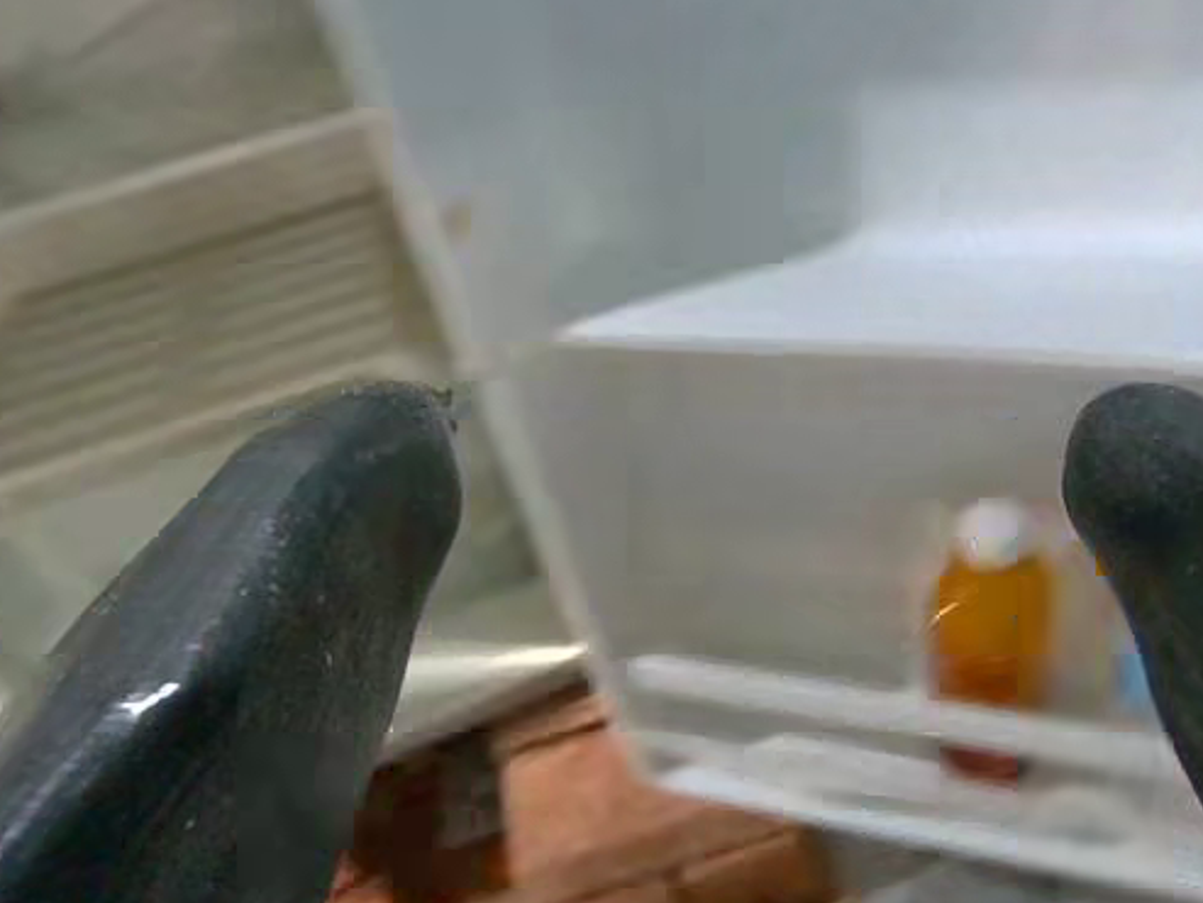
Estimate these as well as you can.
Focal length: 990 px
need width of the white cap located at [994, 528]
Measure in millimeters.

~39 millimeters

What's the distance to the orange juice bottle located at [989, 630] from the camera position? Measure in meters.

~0.496 meters

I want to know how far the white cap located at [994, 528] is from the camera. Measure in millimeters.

~479 millimeters

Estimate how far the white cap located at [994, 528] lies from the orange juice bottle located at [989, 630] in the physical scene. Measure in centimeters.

~5.7 centimeters

